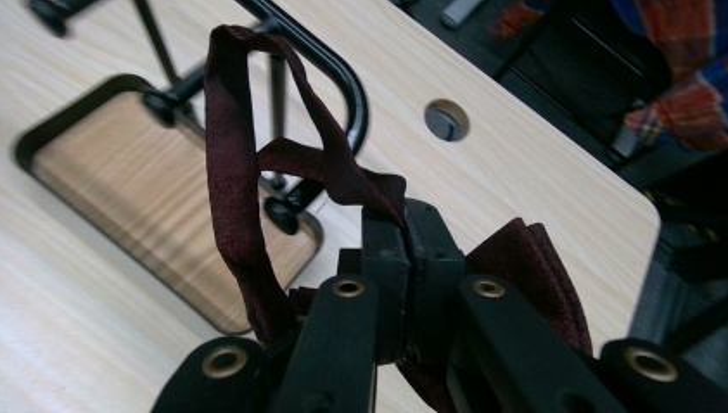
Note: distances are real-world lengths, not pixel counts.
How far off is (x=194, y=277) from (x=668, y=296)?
138.1 cm

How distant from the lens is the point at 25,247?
9.84 inches

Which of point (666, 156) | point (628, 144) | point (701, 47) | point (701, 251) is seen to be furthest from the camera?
point (666, 156)

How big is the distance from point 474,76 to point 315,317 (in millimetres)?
398

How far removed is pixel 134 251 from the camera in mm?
259

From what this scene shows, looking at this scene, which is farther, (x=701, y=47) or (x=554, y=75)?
(x=554, y=75)

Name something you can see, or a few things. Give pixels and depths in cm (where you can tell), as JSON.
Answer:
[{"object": "pleated bow", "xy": [533, 273], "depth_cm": 8.9}, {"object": "dark red bow tie", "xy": [248, 189]}, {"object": "black rack", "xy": [332, 76]}]

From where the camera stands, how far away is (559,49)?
138.7 centimetres

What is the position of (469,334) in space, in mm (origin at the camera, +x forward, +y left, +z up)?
(66, -19, -23)

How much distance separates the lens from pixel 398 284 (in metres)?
0.080

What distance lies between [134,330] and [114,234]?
0.222 feet

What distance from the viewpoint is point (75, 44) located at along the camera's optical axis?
30.5 centimetres

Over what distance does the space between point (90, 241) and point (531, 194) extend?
376 mm

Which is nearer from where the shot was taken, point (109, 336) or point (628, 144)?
point (109, 336)

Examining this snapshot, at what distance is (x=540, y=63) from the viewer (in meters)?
1.341

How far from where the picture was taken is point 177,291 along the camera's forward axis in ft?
0.853

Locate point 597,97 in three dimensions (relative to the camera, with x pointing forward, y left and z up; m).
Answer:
(1.346, -0.841, 0.393)

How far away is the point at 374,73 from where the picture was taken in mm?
373
